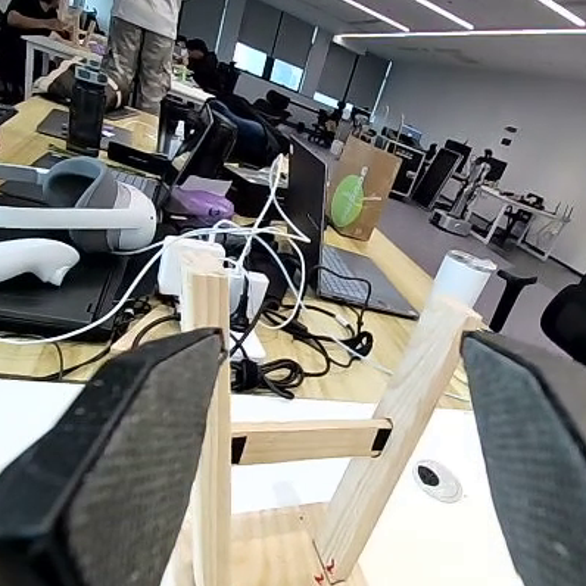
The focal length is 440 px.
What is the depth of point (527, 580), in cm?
7.2
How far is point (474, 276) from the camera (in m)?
0.762
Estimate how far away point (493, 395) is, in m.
0.083
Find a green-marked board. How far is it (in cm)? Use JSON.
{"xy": [349, 200], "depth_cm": 134.2}
